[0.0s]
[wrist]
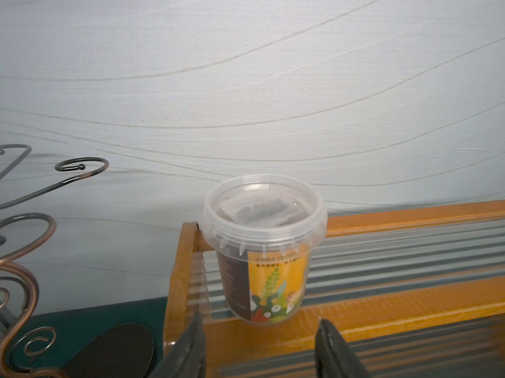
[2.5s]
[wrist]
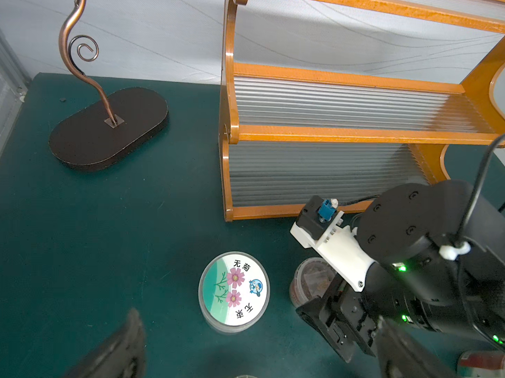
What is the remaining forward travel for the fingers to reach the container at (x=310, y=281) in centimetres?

17.9 centimeters ahead.

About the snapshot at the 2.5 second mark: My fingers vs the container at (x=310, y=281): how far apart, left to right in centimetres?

Close to 6.8 centimeters to the right.

